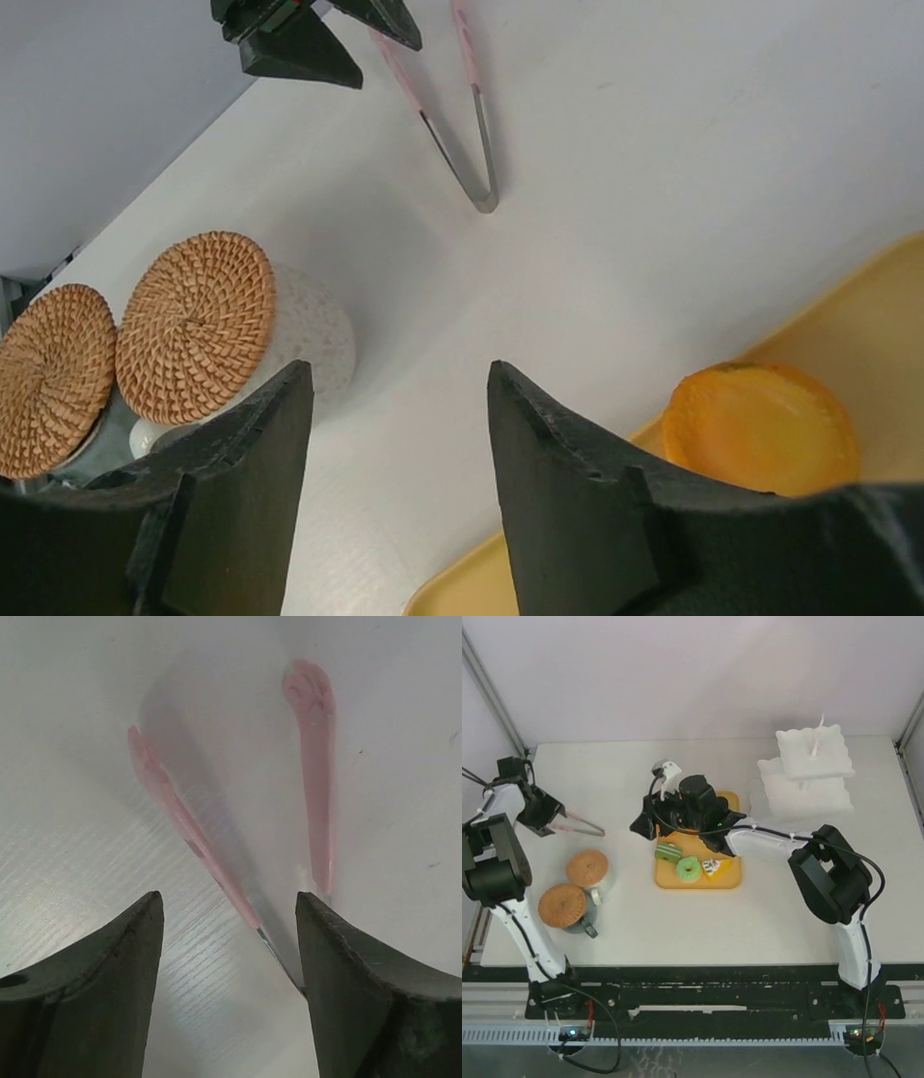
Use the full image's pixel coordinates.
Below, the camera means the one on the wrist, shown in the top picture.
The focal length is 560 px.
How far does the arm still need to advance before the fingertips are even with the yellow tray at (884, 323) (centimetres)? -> That'd be 5.3 cm.
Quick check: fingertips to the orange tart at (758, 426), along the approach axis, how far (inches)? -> I'd say 0.6 in.
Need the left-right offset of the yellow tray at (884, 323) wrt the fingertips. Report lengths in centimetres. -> Roughly 19.4 cm right for the yellow tray at (884, 323).
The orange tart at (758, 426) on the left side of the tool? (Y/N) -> N
